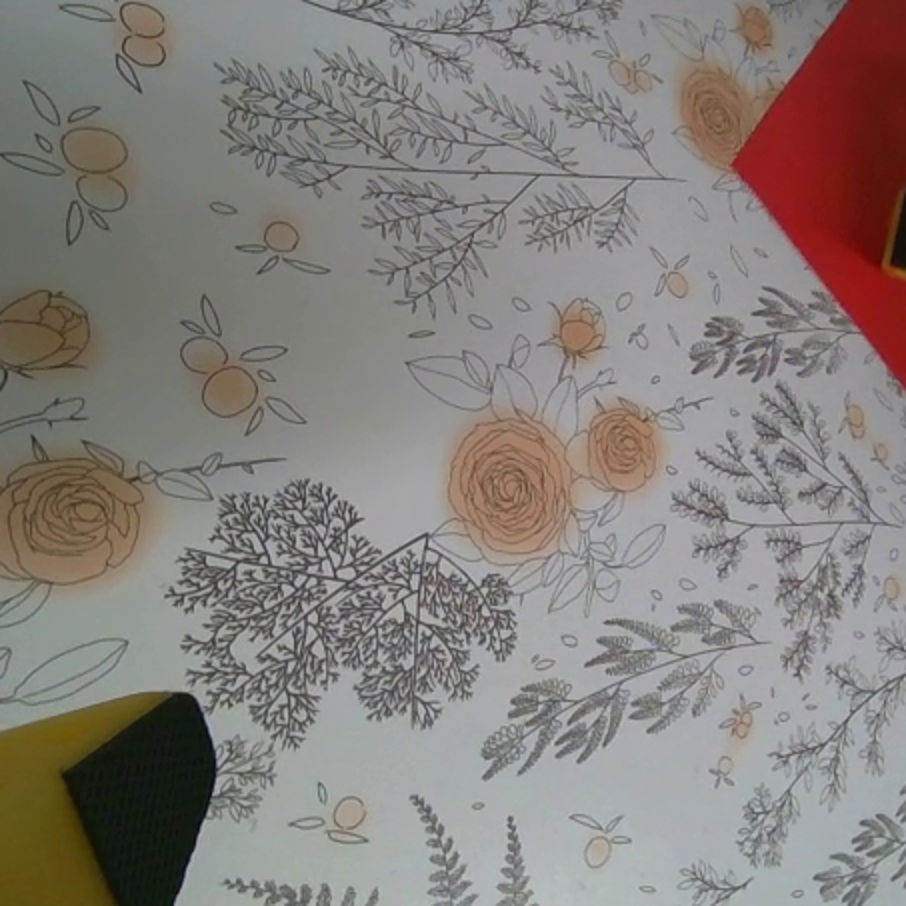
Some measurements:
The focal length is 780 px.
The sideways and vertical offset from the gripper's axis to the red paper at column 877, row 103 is 14.1 centimeters to the right and 5.5 centimeters up.
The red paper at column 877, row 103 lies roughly 36.0 centimeters from the fingertips.
